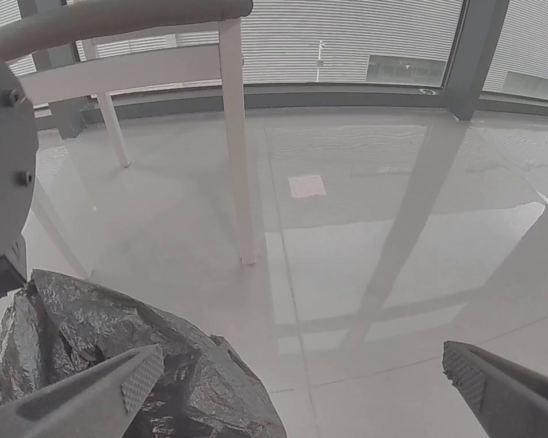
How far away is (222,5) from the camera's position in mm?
251

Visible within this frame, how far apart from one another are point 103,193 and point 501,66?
5.206 ft

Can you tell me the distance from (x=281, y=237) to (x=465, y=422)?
46.9 centimetres

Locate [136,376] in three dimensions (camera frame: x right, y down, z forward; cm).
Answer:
(-4.2, 4.8, 8.1)

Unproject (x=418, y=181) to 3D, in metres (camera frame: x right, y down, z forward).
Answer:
(0.391, -0.098, 0.747)

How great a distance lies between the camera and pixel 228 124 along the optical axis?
36.0 cm

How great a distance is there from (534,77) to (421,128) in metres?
0.81

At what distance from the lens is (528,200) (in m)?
0.69

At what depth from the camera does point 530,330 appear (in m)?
0.43

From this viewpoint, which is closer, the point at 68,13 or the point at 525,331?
the point at 68,13

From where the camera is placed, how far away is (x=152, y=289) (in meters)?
0.53

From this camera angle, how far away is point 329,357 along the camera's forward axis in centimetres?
44.2

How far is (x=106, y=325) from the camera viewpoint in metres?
0.21

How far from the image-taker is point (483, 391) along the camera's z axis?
66 mm

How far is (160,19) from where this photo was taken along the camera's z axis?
0.816ft

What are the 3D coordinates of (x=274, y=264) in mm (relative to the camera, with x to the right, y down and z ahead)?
(0, 88, 570)

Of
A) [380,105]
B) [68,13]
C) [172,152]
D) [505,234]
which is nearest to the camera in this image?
[68,13]

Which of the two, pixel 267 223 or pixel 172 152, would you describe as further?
pixel 172 152

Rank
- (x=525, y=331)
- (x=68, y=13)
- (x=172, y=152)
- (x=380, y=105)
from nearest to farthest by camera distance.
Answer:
1. (x=68, y=13)
2. (x=525, y=331)
3. (x=172, y=152)
4. (x=380, y=105)

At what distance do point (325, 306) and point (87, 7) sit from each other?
538 mm

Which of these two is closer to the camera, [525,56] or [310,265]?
[310,265]

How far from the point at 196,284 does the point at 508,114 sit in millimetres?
1495

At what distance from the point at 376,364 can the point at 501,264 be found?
0.38 metres
